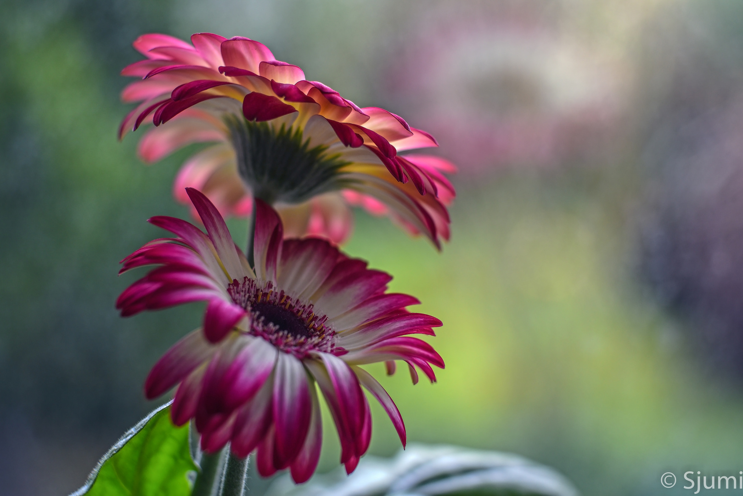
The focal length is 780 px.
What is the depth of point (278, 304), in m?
0.178
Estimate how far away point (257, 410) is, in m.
0.134
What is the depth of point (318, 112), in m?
0.169
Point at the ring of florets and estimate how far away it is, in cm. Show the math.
Pixel: (282, 318)
Opposite edges: (227, 285), (337, 351)
Span in the image = √((337 - 227)² + (351 - 285)²) = 128 px
Physical span ≈ 2.8 cm
Distance from the camera = focal length × physical span / span in the image = 780 × 2.8 / 128 = 17.1 cm
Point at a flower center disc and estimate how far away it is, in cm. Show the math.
Pixel: (282, 319)
Opposite edges: (252, 304), (311, 335)
Span in the image = √((311 - 252)² + (335 - 304)²) = 67 px
Physical span ≈ 1.5 cm
Distance from the camera = focal length × physical span / span in the image = 780 × 1.5 / 67 = 17.5 cm
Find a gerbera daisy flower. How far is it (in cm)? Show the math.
Pixel: (279, 140)
Opposite edges: (122, 71), (446, 208)
Span in the image = √((446 - 122)² + (208 - 71)²) = 352 px
Physical span ≈ 8.3 cm
Distance from the camera = focal length × physical span / span in the image = 780 × 8.3 / 352 = 18.4 cm
